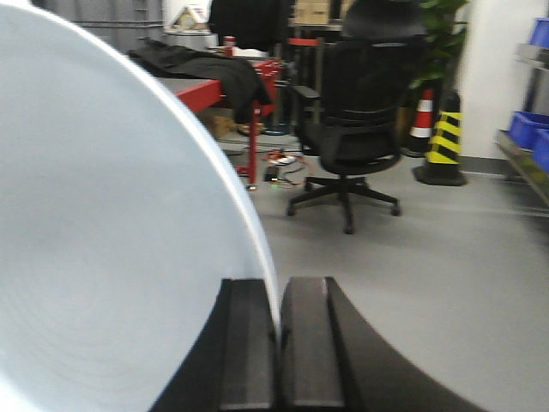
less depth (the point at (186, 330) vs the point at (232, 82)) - The point at (186, 330)
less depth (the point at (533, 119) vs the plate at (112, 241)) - The plate at (112, 241)
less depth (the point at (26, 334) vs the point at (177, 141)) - The point at (177, 141)
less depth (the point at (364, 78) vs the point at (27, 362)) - The point at (27, 362)
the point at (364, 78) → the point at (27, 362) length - 2026 millimeters
